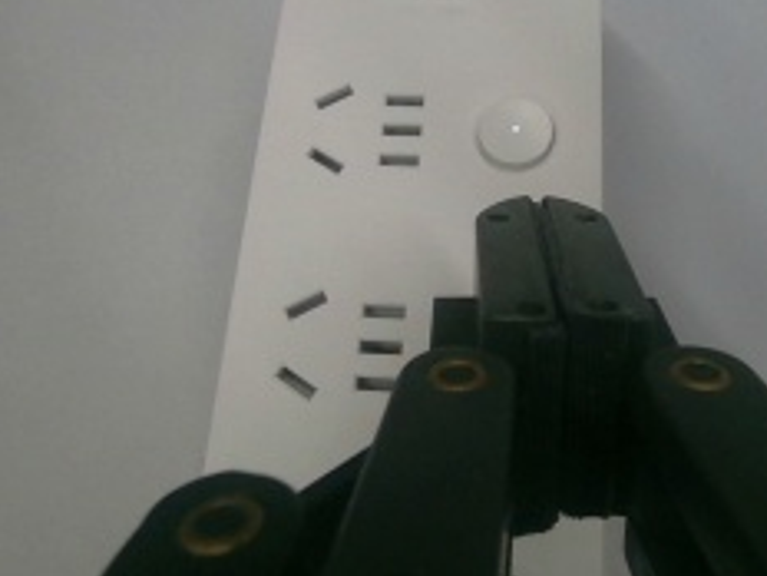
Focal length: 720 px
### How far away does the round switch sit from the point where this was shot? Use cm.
Looks like 13.9 cm.

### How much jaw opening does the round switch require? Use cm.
The round switch: about 1.5 cm.

